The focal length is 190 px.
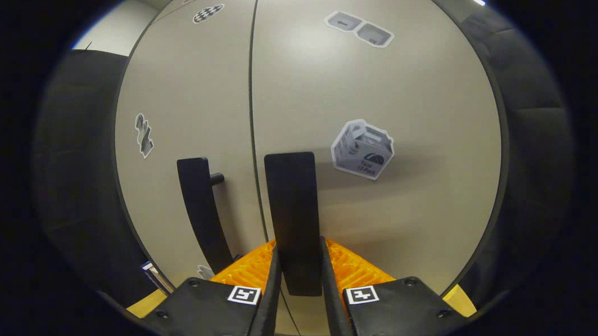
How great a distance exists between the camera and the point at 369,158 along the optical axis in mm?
130

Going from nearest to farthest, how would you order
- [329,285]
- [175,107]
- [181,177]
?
[329,285] < [181,177] < [175,107]

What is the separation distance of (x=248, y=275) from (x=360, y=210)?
0.330ft

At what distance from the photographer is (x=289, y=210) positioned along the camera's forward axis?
0.359 feet

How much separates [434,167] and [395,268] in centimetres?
12.4

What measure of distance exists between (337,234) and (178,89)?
227mm

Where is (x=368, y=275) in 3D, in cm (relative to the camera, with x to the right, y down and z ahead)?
(3.9, 6.9, 8.0)

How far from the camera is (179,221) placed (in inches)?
6.69

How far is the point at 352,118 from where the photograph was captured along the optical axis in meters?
0.128

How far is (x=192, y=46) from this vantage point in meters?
0.136

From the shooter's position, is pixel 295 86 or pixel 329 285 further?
pixel 295 86

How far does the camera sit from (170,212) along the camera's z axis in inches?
6.68

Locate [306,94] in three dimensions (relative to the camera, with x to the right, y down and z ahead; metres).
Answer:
(0.006, -0.064, 0.130)

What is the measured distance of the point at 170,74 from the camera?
0.144m

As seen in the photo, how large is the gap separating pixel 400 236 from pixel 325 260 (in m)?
0.083

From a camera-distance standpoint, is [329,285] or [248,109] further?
[248,109]

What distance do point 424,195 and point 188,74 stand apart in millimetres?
267

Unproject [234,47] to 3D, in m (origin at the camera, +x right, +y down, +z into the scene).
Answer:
(-0.064, -0.133, 0.131)

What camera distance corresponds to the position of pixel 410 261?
140 mm

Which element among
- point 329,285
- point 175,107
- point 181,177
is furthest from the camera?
point 175,107

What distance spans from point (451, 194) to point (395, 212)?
63mm

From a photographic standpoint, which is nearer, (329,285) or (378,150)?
(329,285)

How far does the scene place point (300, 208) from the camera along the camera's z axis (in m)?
0.109
